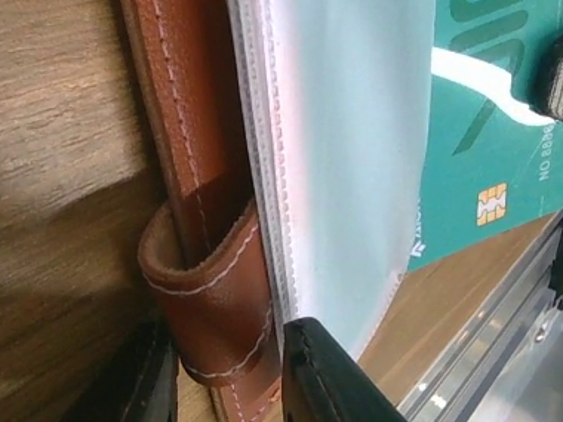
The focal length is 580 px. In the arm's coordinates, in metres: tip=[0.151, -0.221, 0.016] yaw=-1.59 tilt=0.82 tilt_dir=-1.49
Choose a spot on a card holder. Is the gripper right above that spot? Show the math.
Card holder: at (202, 259)
Going straight down, the gripper lands at: (229, 355)
Offset right in the picture ≈ -0.002 m
Offset up in the picture ≈ 0.018 m
Picture right, in the arm's axes = (cos(yaw), sin(yaw)) = (cos(-1.59), sin(-1.59)) = (-0.019, -1.000)
Picture up, in the arm's axes = (-sin(yaw), cos(yaw)) = (1.000, -0.019)
Move = offset right × picture right + offset up × picture up = -0.002 × (-0.019, -1.000) + 0.018 × (1.000, -0.019) = (0.018, 0.002) m
New position = tip + move = (0.151, -0.221) + (0.018, 0.002) = (0.169, -0.219) m
Length of the move = √(0.018² + 0.002²) = 0.018 m
Lined up (within 0.02 m)? 0.018 < 0.02, so yes
